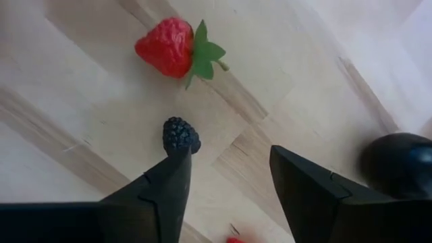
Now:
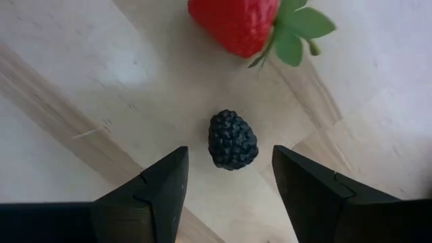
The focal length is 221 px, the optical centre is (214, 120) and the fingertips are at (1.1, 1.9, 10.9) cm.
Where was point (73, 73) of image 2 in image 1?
[59, 103]
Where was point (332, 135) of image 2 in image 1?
[262, 127]
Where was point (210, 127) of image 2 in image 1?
[163, 131]
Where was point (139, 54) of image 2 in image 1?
[106, 85]
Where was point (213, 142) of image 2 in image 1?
[165, 140]
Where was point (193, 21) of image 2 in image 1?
[142, 58]
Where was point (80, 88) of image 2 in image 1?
[65, 113]
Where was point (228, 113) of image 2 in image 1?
[174, 119]
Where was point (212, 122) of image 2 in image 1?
[164, 127]
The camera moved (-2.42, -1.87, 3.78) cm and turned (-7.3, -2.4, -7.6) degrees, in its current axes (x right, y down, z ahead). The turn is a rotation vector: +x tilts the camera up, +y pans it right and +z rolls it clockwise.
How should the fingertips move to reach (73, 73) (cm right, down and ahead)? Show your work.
In image 1: (59, 103)
Lens distortion: small
Without the rotation = (59, 103) rotated by (7.3, 2.4, 7.6) degrees = (74, 55)
Shift in y = 55 − 73 = -18 px
Pixels from centre = 55 − 120 = -65 px
Depth = (focal length × move down − pixels from centre × move ahead) / shift = (221 × (-1.87) − (-65) × 3.78) / (-18) = (-413.27 − (-245.7)) / (-18) = -167.57 / (-18) = 9.3 cm
Right of the camera = (x − centre x) × depth / focal length = (73 − 214) × 9.3 / 221 = -5.9 cm
Down from the camera = (y − centre y) × depth / focal length = (73 − 120) × 9.3 / 221 = -2.0 cm
Offset = (right, down, depth) − fingertips = (-5.9, -2.0, 9.3) − (1.1, 1.9, 10.9) = (-7.0, -3.9, -1.6) cm
Between the fingers? no
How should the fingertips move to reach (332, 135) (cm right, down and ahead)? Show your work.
In image 1: (262, 127)
Lens distortion: small
Without the rotation = (262, 127) rotated by (7.3, 2.4, 7.6) degrees = (272, 106)
Shift in x = 272 − 332 = -60 px
Pixels from centre = 272 − 214 = 58 px
Depth = (focal length × move right − pixels from centre × move ahead) / shift = (221 × (-2.42) − 58 × 3.78) / (-60) = (-534.82 − 219.24) / (-60) = -754.06 / (-60) = 12.6 cm
Right of the camera = (x − centre x) × depth / focal length = (332 − 214) × 12.6 / 221 = 6.7 cm
Down from the camera = (y − centre y) × depth / focal length = (135 − 120) × 12.6 / 221 = 0.9 cm
Offset = (right, down, depth) − fingertips = (6.7, 0.9, 12.6) − (1.1, 1.9, 10.9) = (5.6, -1.0, 1.7) cm
Between the fingers? no
